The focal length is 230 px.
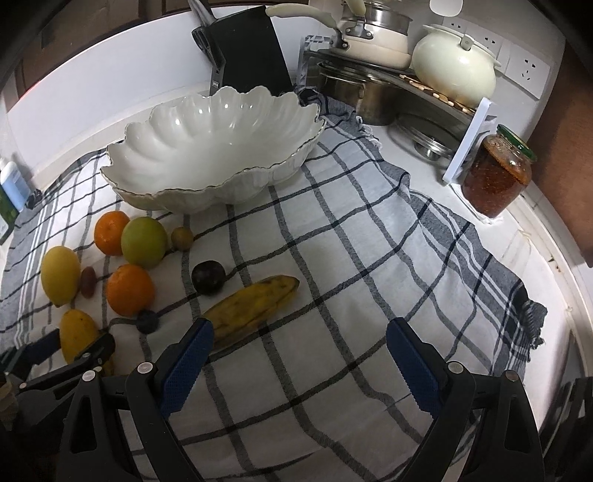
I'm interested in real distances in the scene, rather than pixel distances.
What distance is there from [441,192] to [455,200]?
28 millimetres

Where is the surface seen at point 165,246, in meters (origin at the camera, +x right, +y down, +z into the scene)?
(-0.125, -0.008, 0.187)

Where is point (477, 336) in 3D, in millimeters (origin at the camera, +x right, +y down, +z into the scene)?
(184, 85, 174)

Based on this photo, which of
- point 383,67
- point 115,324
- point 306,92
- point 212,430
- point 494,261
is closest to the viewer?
point 212,430

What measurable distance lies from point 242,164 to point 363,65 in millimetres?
292

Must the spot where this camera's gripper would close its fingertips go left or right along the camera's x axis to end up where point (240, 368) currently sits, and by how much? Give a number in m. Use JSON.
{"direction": "left", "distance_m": 0.046}

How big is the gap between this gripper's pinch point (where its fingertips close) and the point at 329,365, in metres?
0.061

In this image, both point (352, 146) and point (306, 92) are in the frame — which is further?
point (306, 92)

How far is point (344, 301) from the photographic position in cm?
19.1

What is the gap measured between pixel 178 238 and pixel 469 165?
43.4 cm

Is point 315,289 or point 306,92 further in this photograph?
point 306,92

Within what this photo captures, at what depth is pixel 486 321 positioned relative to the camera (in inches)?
7.19

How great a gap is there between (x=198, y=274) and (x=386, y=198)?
0.740 feet

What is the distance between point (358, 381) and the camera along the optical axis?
0.154m

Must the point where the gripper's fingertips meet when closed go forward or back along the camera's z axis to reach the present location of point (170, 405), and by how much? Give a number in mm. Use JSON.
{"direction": "back", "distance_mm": 71}

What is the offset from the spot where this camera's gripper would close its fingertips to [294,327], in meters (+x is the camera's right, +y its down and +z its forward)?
(-0.006, 0.021, 0.046)

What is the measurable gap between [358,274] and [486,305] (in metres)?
0.168

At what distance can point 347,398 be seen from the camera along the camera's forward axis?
14.6cm

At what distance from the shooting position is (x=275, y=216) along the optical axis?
23.7cm

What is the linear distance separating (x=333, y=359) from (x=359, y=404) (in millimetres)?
43

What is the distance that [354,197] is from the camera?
0.260 meters

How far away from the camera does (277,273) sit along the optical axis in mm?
200

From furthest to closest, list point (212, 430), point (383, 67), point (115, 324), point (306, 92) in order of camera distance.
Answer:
point (306, 92) → point (383, 67) → point (115, 324) → point (212, 430)

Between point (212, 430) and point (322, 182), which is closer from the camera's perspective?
point (212, 430)

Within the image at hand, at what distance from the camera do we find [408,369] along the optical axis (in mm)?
78

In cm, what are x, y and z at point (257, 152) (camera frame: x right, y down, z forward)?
(-5.9, -14.1, 29.0)

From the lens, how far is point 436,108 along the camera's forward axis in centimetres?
36.6
